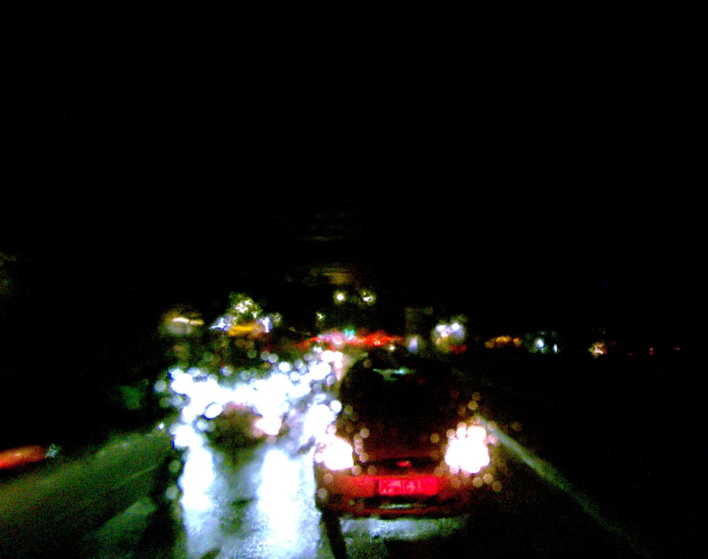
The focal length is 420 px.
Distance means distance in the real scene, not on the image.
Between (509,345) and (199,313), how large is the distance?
157 feet

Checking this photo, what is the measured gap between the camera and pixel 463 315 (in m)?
60.7

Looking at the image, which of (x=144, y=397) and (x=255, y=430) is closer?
(x=144, y=397)

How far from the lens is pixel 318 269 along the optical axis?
1849 cm

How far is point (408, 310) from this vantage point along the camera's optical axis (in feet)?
136

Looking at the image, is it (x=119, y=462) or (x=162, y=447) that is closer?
(x=119, y=462)

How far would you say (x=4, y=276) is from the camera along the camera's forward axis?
14280 mm

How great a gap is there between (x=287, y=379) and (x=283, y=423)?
3.86 feet

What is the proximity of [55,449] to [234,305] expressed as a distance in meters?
67.9

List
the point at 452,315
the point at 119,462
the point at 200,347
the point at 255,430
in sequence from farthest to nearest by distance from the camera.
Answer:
the point at 452,315, the point at 200,347, the point at 255,430, the point at 119,462

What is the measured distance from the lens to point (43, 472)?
9.39 ft

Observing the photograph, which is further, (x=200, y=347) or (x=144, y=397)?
(x=200, y=347)

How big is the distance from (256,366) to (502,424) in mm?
4991

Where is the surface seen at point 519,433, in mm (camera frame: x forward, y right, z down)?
(6533, 2815, 2566)

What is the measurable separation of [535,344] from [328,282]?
48.1 m

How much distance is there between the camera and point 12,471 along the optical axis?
2647mm

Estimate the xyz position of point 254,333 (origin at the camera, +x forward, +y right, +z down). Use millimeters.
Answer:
(19552, -4421, 2485)

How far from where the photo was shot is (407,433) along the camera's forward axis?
3.83 m

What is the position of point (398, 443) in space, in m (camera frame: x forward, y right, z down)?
(3.54, 0.39, 1.45)

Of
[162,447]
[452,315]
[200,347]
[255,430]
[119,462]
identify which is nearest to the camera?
[119,462]

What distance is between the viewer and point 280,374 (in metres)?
10.3

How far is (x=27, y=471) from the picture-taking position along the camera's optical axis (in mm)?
2657

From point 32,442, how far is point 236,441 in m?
5.21
